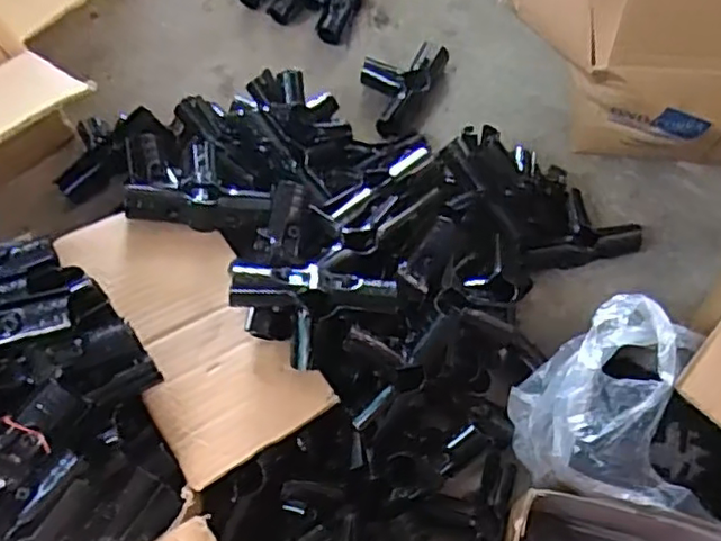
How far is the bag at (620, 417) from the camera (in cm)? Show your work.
Edges: (618, 294), (618, 500)
Actual size ≈ 18.7 cm
Size in the image = 500 − 294 = 206 px
Focal length ≈ 720 px
Depth = focal length × actual size ÷ size in the image = 720 × 18.7 ÷ 206 = 65.4 cm
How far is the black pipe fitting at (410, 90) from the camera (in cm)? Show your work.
Edges: (360, 80), (449, 56)
Actual size ≈ 11.1 cm
Size in the image = √((449 − 360)² + (80 − 56)²) = 92 px
Depth = focal length × actual size ÷ size in the image = 720 × 11.1 ÷ 92 = 86.9 cm
